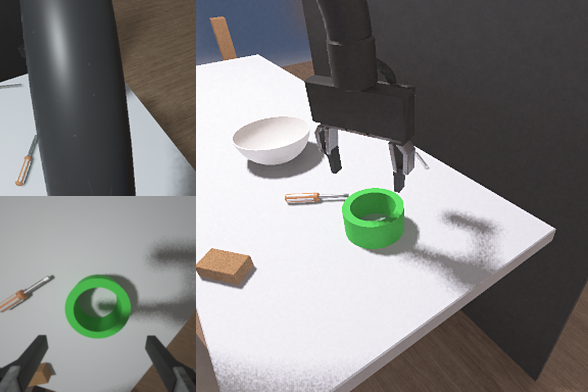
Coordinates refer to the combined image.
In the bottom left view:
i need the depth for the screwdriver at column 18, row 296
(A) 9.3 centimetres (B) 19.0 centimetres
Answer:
B
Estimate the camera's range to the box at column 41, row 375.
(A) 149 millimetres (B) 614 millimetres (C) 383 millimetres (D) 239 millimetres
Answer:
D
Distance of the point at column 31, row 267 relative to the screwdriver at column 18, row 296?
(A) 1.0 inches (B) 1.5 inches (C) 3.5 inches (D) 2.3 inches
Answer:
D
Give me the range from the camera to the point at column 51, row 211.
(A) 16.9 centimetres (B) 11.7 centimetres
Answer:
A
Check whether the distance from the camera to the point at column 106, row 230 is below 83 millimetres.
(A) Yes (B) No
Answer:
B
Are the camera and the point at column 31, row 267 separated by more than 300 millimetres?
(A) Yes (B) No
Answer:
B
